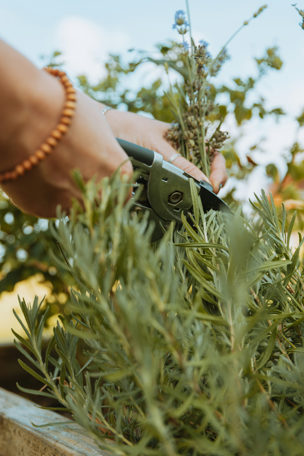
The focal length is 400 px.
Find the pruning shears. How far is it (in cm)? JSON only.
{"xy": [166, 189], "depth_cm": 39.5}
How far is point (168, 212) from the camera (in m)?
0.41
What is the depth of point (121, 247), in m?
0.27
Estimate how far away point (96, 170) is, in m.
0.31
